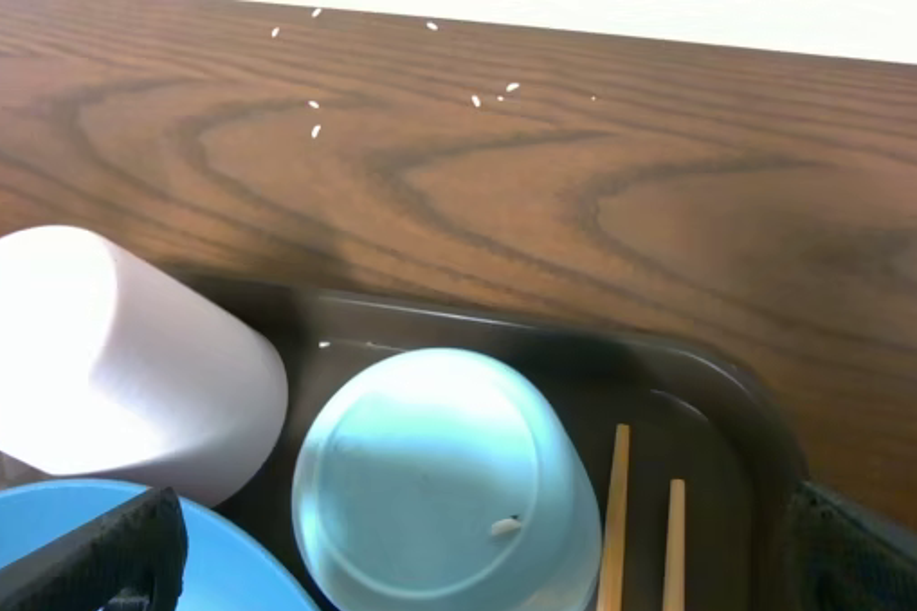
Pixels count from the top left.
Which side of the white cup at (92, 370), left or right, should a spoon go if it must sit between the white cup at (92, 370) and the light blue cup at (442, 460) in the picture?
right

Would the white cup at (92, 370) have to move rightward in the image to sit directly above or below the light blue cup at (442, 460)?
yes

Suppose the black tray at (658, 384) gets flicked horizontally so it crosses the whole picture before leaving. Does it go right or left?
left

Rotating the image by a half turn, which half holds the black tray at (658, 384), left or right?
left

